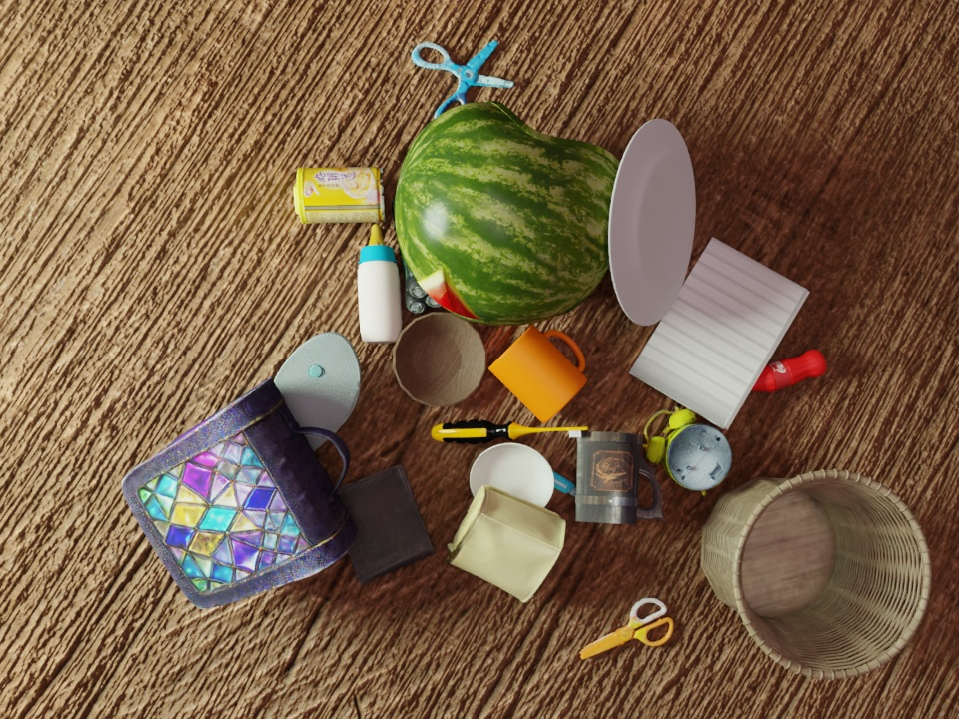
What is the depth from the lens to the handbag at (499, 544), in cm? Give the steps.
Opposite edges: (463, 518), (554, 565)
Actual size across the view: about 12.4 cm
Size in the image = sqrt((554 - 463)^2 + (565 - 518)^2) = 102 px
Focal length: about 920 px
Depth = focal length * actual size / size in the image = 920 * 12.4 / 102 = 111.8 cm
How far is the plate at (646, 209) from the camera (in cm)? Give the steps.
Opposite edges: (651, 120), (651, 325)
Actual size across the view: about 24.3 cm
Size in the image = 325 - 120 = 205 px
Depth = focal length * actual size / size in the image = 920 * 24.3 / 205 = 109.1 cm
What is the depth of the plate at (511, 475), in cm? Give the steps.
Opposite edges: (468, 475), (554, 475)
Actual size across the view: about 10.5 cm
Size in the image = 554 - 468 = 86 px
Depth = focal length * actual size / size in the image = 920 * 10.5 / 86 = 112.3 cm
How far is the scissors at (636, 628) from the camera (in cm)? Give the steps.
Opposite edges: (580, 650), (673, 634)
Actual size across the view: about 11.8 cm
Size in the image = sqrt((673 - 580)^2 + (650 - 634)^2) = 94 px
Depth = focal length * actual size / size in the image = 920 * 11.8 / 94 = 115.5 cm
